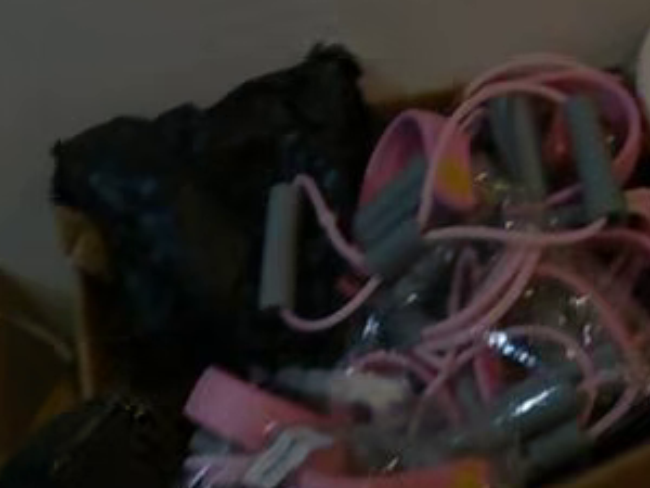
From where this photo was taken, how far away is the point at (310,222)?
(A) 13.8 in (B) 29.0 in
(B)
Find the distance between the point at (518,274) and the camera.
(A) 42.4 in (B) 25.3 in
(B)
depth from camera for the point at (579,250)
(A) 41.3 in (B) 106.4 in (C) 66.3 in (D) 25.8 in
(D)
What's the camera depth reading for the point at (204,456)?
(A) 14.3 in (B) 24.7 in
(B)
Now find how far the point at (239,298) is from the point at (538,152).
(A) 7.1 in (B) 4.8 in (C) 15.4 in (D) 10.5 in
(D)
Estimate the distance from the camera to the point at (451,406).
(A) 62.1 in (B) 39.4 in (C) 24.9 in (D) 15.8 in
(C)
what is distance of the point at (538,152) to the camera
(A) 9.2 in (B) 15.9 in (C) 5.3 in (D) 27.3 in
(D)
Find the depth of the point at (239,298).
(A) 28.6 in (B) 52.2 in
(A)
